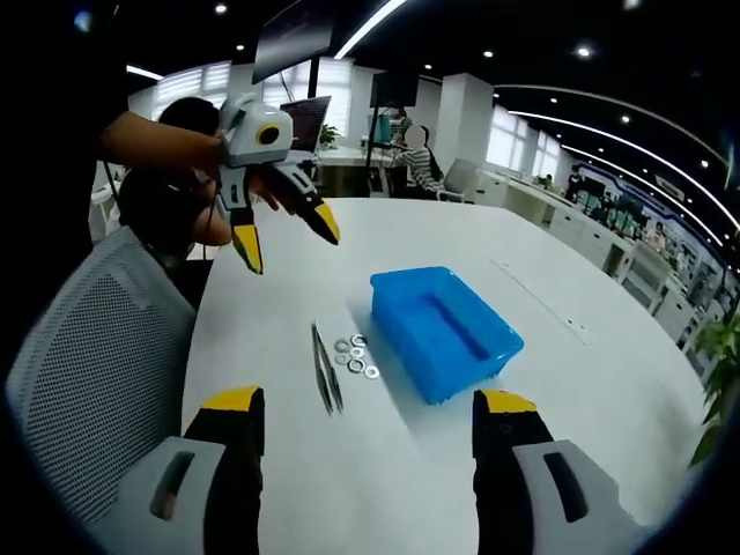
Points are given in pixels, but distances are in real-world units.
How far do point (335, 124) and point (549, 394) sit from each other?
4.440 metres

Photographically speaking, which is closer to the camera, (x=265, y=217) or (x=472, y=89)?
(x=265, y=217)

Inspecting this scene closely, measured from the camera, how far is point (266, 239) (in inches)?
18.48

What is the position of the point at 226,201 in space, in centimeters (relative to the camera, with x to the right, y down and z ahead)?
(-14.6, -8.1, 20.4)

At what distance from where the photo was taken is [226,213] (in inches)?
8.07

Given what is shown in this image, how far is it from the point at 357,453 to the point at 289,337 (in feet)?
0.506

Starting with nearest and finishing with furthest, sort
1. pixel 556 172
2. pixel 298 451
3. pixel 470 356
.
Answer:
pixel 298 451 → pixel 470 356 → pixel 556 172

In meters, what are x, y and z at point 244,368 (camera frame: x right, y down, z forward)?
(-0.134, 0.090, 0.222)

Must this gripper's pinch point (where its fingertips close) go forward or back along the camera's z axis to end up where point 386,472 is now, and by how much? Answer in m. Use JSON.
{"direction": "forward", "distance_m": 0.031}

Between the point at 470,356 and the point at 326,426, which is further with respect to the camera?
the point at 470,356

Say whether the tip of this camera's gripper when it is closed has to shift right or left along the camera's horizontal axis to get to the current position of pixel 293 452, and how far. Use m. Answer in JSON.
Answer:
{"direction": "left", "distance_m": 0.070}

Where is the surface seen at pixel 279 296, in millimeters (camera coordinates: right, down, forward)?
(-131, 19, 329)

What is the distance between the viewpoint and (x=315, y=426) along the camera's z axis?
18.6 centimetres

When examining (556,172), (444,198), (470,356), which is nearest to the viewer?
(470,356)

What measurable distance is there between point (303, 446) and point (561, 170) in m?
7.441

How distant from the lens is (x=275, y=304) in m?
0.313

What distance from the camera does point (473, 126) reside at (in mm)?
3220

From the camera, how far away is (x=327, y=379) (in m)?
0.231

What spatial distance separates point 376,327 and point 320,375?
0.098 metres

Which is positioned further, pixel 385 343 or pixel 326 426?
pixel 385 343

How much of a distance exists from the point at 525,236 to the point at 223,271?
893mm

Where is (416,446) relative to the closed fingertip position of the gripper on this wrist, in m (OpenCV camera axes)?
(0.036, 0.083, 0.053)

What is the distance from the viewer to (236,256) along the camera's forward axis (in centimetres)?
40.6

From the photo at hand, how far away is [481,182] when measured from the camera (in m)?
3.151

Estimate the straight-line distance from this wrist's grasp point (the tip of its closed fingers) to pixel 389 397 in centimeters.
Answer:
11.0

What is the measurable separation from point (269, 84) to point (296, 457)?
15.635 feet

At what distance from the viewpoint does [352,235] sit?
53.0cm
